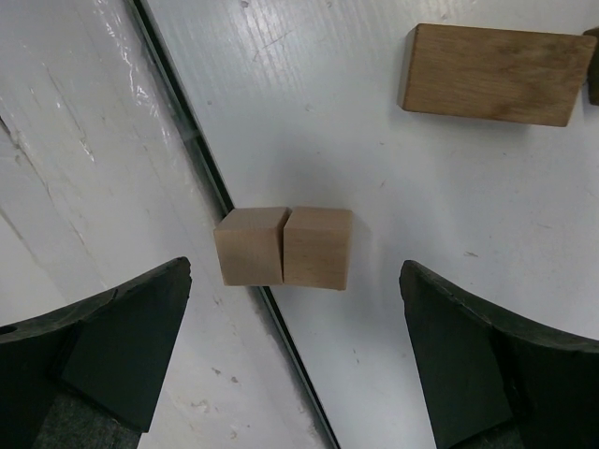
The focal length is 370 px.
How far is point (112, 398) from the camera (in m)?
0.09
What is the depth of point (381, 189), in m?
0.18
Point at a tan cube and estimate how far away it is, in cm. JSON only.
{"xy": [316, 234], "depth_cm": 16.2}
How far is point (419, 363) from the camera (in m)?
0.12
